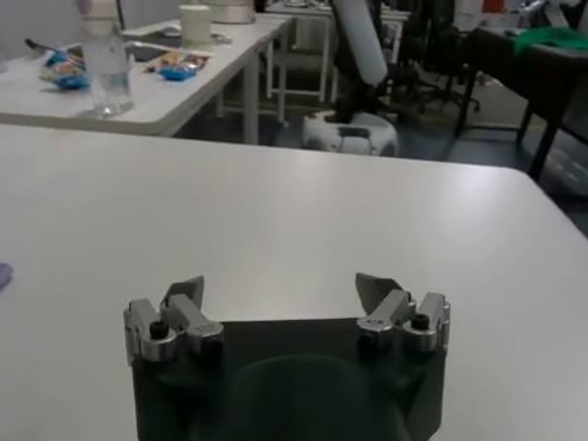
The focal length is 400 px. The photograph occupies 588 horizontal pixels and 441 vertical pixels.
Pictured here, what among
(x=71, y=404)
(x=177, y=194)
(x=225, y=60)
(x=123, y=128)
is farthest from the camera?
(x=225, y=60)

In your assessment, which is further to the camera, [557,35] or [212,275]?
[557,35]

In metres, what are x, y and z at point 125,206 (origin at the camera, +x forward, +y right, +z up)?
(0.464, -0.200, 0.016)

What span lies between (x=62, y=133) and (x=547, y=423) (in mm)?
729

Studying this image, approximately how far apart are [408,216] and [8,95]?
821mm

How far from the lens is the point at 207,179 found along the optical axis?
531mm

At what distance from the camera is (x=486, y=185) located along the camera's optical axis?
54.4 centimetres

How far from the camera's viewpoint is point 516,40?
87.03 inches

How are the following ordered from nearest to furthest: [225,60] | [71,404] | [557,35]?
1. [71,404]
2. [225,60]
3. [557,35]

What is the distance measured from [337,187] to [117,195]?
279 millimetres

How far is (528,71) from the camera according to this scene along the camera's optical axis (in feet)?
6.975

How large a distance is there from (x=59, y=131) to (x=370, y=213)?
0.540 meters

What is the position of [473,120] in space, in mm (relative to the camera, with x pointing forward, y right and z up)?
(3462, 1569, 872)

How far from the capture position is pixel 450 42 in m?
3.162

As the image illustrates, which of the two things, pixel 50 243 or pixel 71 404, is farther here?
pixel 50 243

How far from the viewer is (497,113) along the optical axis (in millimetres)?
3623

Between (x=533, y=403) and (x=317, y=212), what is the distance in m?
0.279

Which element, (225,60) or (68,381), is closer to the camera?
(68,381)

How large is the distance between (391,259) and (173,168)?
33.2 centimetres

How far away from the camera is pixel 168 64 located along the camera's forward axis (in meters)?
1.031

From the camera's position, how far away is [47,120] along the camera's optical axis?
2.244ft

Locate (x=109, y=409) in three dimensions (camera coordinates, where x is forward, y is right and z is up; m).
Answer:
(0.243, -0.116, -0.119)

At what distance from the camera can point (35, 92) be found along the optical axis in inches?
31.94
